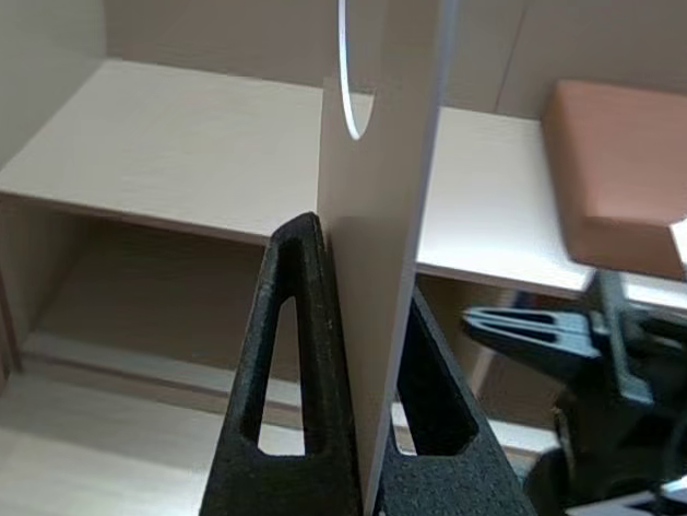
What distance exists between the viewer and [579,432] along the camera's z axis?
44.1cm

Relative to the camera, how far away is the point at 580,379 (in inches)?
17.00

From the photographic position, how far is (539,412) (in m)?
1.263

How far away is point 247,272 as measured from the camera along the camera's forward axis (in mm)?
1432

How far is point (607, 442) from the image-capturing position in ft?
1.376

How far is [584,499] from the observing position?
459 millimetres
